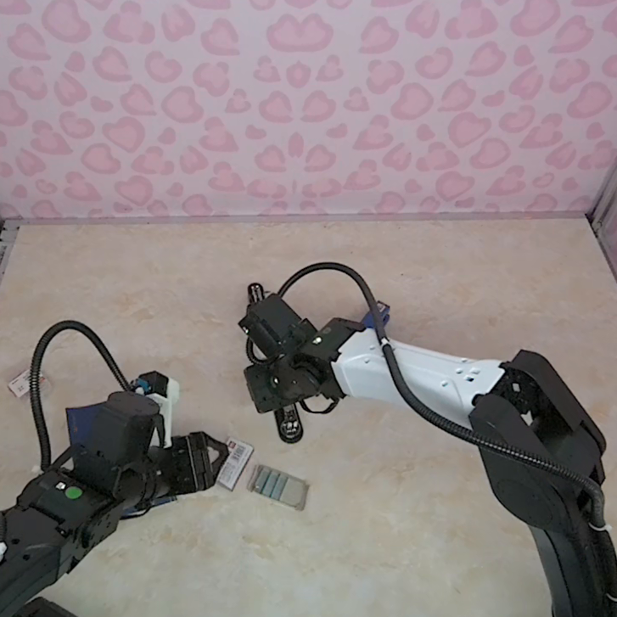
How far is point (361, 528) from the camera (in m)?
0.863
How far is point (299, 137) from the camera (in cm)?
112.9
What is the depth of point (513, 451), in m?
0.482
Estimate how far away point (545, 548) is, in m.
0.603
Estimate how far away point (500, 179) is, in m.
1.206
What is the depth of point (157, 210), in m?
1.251
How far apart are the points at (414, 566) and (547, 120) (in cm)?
76.8
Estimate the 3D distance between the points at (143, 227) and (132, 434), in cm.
64.0
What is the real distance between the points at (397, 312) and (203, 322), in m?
0.334
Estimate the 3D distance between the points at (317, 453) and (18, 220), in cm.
74.8
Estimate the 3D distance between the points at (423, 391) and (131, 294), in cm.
64.4
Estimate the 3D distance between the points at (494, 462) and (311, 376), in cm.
21.3
